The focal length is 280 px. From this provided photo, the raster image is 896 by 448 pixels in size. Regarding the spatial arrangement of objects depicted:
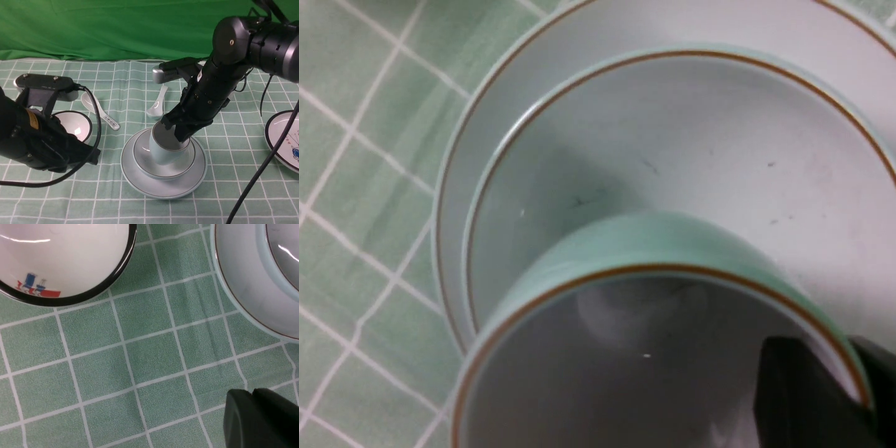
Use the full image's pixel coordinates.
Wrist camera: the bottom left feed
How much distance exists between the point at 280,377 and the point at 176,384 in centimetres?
9.8

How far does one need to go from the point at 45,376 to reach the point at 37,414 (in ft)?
0.102

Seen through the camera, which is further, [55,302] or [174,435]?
[174,435]

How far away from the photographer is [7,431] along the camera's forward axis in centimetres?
22.1

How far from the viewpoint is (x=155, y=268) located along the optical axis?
0.813 feet

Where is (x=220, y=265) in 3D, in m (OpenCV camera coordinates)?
(0.059, -0.058, 0.237)

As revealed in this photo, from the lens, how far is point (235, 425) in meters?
0.103

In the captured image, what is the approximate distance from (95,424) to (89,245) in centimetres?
14.4

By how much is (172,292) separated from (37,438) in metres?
0.167

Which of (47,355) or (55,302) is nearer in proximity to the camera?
(55,302)

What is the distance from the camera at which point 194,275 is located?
0.830 ft

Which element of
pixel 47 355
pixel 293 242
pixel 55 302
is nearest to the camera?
pixel 55 302

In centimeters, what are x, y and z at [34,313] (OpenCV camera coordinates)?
(-9.4, -1.9, 22.9)

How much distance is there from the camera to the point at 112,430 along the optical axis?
0.771 ft

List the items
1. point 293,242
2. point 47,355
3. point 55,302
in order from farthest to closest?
point 293,242 > point 47,355 > point 55,302

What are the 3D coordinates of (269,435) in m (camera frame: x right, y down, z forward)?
(0.036, 0.030, 0.086)

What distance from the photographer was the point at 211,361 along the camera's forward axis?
25.3cm

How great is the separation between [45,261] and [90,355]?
0.269ft

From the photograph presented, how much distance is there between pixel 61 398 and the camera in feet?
0.755

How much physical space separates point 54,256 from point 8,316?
0.064 m

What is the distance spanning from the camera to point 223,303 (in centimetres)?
25.7

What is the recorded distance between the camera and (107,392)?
0.236 m

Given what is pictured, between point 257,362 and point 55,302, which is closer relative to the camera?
point 55,302
